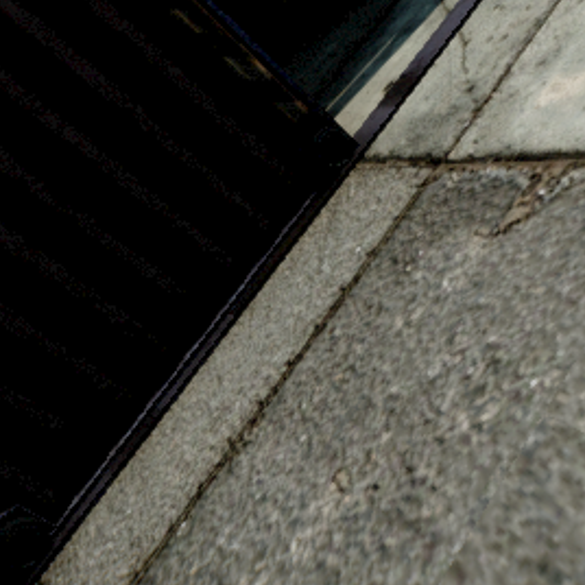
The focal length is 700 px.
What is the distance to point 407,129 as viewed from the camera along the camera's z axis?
6.05 m

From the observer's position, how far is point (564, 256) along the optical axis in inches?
133

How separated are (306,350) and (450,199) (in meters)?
1.44

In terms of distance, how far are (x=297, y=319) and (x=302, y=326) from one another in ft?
0.46

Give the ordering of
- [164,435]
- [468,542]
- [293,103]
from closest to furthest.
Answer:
[468,542]
[164,435]
[293,103]

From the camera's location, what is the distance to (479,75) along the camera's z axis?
18.3 feet

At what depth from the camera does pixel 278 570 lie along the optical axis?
3675 mm

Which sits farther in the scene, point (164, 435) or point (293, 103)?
point (293, 103)

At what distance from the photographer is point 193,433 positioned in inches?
217

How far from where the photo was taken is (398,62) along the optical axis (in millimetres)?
7533

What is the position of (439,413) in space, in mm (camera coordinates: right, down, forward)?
(735, 569, 3411)

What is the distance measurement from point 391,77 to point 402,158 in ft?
6.73

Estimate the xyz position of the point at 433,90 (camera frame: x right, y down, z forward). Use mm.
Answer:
(1321, -1876, 6164)

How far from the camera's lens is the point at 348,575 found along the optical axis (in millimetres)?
3255

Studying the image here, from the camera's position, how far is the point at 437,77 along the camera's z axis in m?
6.29

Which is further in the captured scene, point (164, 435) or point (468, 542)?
point (164, 435)

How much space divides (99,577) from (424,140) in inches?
158

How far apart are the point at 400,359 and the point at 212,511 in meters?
1.57

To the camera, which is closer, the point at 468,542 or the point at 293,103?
the point at 468,542

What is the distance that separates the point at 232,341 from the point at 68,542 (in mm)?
2028

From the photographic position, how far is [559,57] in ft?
15.3

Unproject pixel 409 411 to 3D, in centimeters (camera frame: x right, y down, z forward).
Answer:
(62, 59, 361)

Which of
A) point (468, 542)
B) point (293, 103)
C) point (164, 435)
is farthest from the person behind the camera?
point (293, 103)
